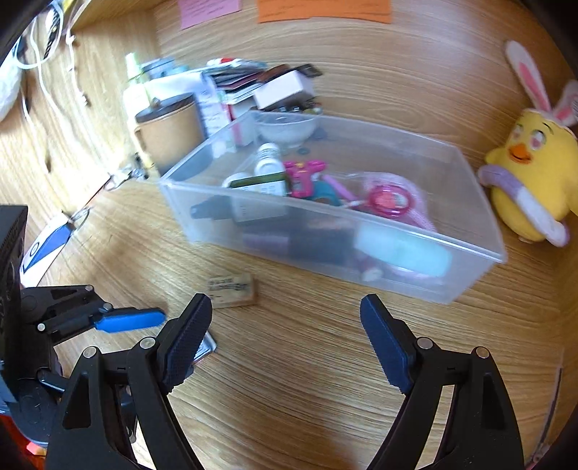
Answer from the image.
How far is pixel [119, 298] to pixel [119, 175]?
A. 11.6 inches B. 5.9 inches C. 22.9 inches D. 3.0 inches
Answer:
A
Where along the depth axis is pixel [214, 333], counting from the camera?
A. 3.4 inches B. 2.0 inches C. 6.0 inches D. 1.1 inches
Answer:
C
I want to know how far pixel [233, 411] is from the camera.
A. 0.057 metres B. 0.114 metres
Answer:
B
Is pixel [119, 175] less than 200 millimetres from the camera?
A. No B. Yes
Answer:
A
